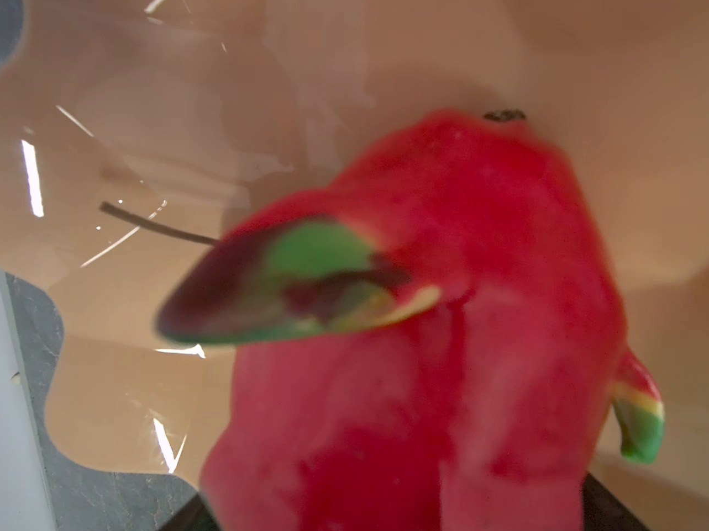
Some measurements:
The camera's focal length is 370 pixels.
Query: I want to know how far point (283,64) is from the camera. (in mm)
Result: 97 mm
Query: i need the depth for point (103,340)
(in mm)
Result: 158 mm
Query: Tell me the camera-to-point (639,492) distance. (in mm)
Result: 98 mm
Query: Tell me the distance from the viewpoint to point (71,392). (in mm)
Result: 159 mm
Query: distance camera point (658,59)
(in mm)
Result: 66 mm
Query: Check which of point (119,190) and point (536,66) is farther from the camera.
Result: point (119,190)
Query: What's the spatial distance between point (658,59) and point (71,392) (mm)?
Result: 209 mm
